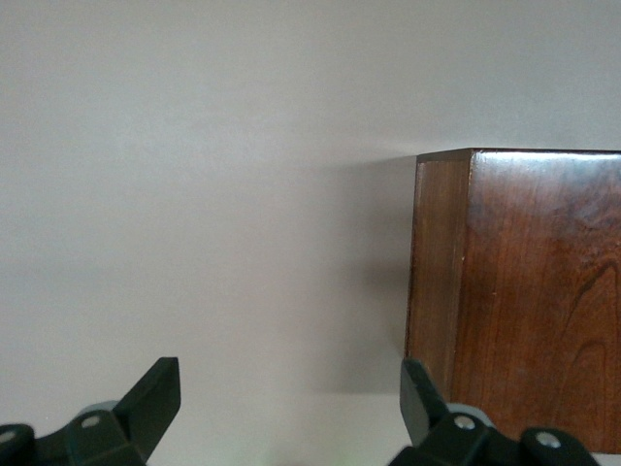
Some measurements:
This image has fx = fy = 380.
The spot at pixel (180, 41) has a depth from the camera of fifty-six centimetres.
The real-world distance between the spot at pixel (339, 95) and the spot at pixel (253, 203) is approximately twenty-one centimetres.
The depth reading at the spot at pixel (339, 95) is fifty-seven centimetres.
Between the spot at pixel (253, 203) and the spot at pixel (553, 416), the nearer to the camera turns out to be the spot at pixel (553, 416).
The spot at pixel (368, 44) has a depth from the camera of fifty-six centimetres.
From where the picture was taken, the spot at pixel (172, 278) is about sixty-three centimetres away.
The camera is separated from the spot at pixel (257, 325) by sixty-four centimetres.
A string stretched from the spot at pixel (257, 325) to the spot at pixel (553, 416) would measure forty-three centimetres.
